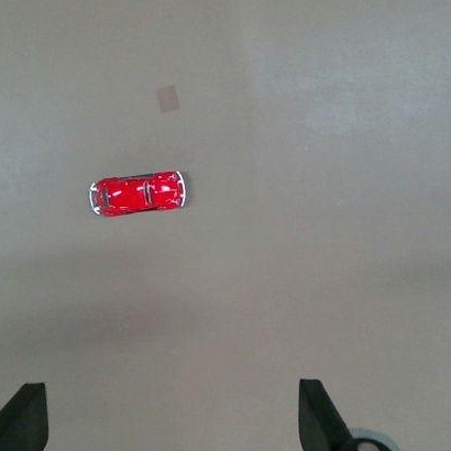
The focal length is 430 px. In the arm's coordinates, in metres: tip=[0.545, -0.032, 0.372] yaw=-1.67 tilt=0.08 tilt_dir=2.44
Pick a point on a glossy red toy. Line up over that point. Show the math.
Glossy red toy: at (114, 196)
Where the gripper would land: (208, 231)
Error right in the image ≈ -0.111 m
Error up in the image ≈ 0.048 m
Image right, in the arm's axes = (cos(yaw), sin(yaw)) = (cos(-1.67), sin(-1.67)) = (-0.099, -0.995)
Image up, in the arm's axes = (-sin(yaw), cos(yaw)) = (0.995, -0.099)
Move = error right × image right + error up × image up = -0.111 × (-0.099, -0.995) + 0.048 × (0.995, -0.099) = (0.059, 0.106) m
New position = tip + move = (0.545, -0.032) + (0.059, 0.106) = (0.604, 0.074) m
Length of the move = √(0.059² + 0.106²) = 0.121 m
Lined up before the move (within 0.02 m)? 0.121 ≥ 0.02, so no
